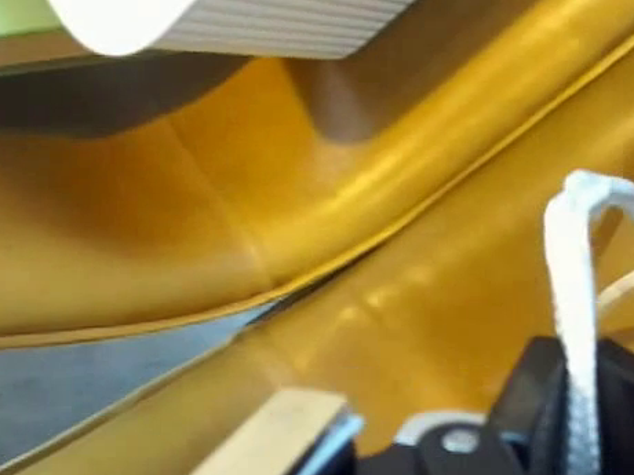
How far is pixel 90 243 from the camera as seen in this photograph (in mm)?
435

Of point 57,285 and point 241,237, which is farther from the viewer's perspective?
point 241,237

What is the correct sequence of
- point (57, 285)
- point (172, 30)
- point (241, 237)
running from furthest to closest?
point (241, 237)
point (57, 285)
point (172, 30)

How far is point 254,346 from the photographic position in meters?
0.477

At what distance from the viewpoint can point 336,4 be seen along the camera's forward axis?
401mm

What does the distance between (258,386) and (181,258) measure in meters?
0.069

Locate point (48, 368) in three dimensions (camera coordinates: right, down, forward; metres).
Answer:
(-0.176, 0.087, 0.680)

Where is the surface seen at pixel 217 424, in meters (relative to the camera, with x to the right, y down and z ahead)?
(-0.043, 0.082, 0.444)

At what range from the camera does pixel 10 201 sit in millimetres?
428

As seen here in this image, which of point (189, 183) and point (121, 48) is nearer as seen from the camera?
point (121, 48)

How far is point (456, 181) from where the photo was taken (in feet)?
1.517

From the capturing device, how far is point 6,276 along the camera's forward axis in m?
0.401

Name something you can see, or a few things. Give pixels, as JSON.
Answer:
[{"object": "white rope", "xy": [575, 292]}]

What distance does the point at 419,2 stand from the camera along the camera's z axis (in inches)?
18.05

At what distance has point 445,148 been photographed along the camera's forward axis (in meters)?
0.454

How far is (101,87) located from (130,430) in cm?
17.1

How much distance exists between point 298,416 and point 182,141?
0.383 metres

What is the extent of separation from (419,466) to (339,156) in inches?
14.16
